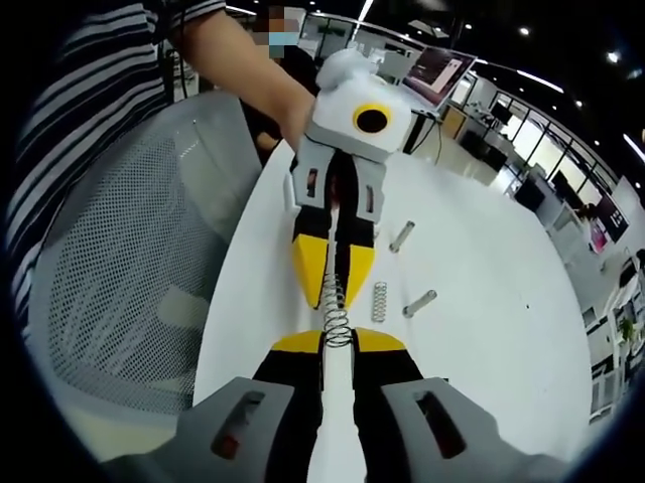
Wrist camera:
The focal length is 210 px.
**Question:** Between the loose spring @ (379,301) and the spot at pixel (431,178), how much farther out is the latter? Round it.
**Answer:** 0.28 metres

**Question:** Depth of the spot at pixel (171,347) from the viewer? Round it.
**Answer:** 0.16 metres

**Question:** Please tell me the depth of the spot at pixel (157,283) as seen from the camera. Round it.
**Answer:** 0.18 metres

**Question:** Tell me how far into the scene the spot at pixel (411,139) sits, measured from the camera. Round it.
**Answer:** 0.78 metres

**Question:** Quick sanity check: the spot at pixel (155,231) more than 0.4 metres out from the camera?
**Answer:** no

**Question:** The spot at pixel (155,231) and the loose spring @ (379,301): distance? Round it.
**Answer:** 0.28 metres

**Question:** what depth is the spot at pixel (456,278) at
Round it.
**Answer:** 0.31 metres

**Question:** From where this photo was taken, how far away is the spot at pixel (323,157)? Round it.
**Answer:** 0.16 metres

